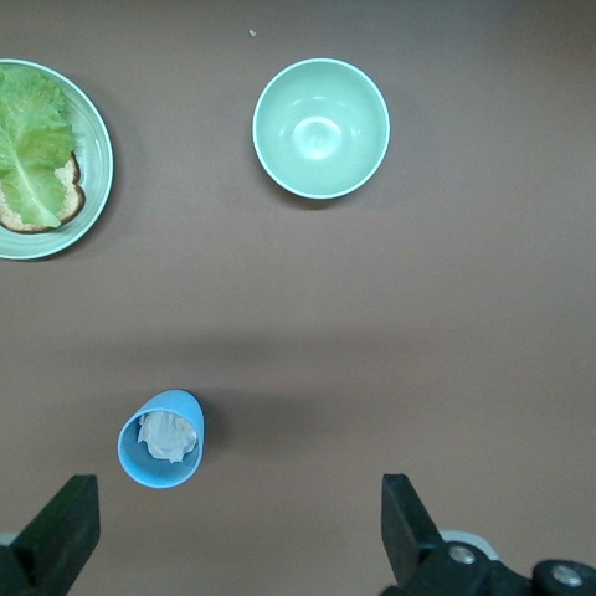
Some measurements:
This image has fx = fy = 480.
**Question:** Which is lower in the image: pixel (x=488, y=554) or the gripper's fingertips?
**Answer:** Pixel (x=488, y=554).

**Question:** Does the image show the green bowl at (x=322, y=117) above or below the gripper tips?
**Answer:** Above.

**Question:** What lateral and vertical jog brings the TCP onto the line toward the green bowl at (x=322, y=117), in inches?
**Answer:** 2.5 inches right, 9.0 inches up.

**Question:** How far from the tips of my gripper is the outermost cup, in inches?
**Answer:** Roughly 13.7 inches.

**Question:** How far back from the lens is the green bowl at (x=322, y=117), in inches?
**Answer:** Roughly 19.9 inches.

